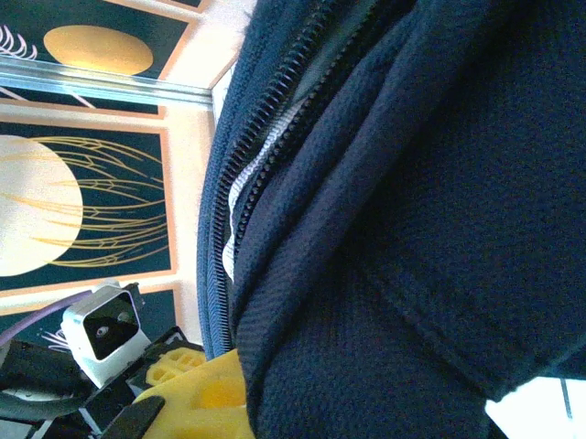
In this photo, does the surface at <90, 155> lie less than 2 m from the point the shot was taken from? Answer yes or no.
yes
is the surface at <103, 61> further away than 0.42 m from cam
Answer yes or no.
yes
For this photo, is the surface at <117, 360> or the surface at <361, 143> closer to the camera? Tell me briefly.
The surface at <361, 143> is nearer the lens.
